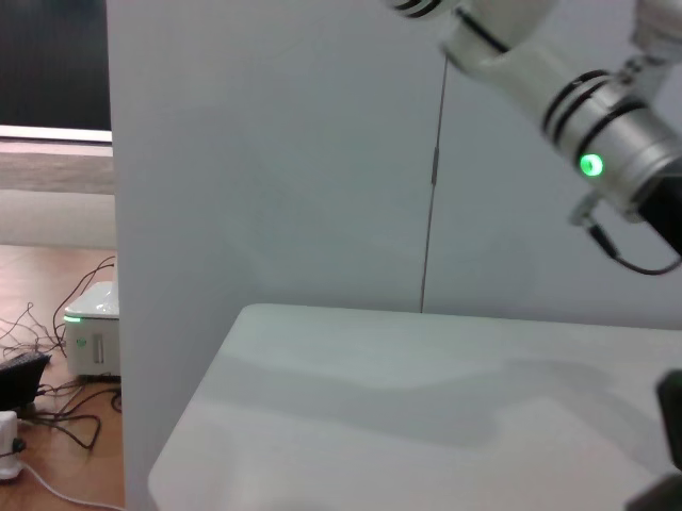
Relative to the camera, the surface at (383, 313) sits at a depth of 30.6 inches.
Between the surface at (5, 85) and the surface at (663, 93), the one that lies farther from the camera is the surface at (5, 85).
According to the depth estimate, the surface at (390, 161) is 29.4 inches from the camera.
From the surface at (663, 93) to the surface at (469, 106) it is 8.4 inches.
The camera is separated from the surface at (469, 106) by 28.7 inches.
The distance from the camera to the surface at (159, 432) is 33.6 inches.
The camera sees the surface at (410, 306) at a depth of 31.3 inches.
